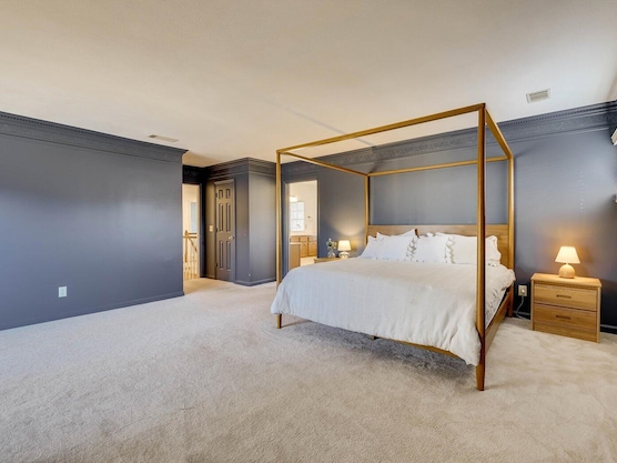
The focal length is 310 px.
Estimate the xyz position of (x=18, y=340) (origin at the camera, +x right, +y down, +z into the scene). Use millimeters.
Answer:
(-3028, 1136, 3266)

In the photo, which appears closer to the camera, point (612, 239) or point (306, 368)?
point (306, 368)

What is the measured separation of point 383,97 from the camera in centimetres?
312

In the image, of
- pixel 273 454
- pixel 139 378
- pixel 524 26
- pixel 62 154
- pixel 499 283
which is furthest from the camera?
pixel 62 154

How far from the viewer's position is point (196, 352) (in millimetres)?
2893

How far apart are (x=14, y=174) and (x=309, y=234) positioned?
7.75 m

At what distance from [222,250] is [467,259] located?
4.71 meters

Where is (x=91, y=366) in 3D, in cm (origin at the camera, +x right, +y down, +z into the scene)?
(-181, 113, 261)

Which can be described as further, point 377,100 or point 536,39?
point 377,100

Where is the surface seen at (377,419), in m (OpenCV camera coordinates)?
(0.42, 1.13, 1.88)

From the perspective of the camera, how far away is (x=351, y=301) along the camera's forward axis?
2925 mm

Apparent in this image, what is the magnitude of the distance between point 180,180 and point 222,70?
3153 millimetres

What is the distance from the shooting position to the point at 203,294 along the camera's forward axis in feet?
17.6

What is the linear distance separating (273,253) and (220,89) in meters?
4.07

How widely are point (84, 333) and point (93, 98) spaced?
8.21ft

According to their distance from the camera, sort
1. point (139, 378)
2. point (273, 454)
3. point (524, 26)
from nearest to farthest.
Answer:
point (273, 454) < point (524, 26) < point (139, 378)

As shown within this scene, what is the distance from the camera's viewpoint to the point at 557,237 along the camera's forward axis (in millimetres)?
3670

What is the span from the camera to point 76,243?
4.18 m

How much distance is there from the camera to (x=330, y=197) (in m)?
5.82

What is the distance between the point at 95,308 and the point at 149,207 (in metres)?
1.63

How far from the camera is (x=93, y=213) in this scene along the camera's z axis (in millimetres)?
4347

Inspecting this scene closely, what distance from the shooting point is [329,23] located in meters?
2.01

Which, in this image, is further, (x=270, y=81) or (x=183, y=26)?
(x=270, y=81)
